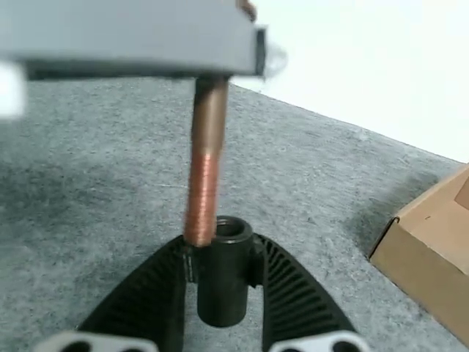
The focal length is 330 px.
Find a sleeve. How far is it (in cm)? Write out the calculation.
Pixel: (223, 281)
Edge pixels: (224, 216), (224, 327)
Apparent size = 327 - 216 = 111 px
Physical size: about 4.2 cm
Depth = focal length * physical size / apparent size = 330 * 4.2 / 111 = 12.5 cm
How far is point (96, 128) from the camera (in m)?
0.35
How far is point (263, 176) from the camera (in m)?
0.33
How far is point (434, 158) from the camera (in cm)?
40.4
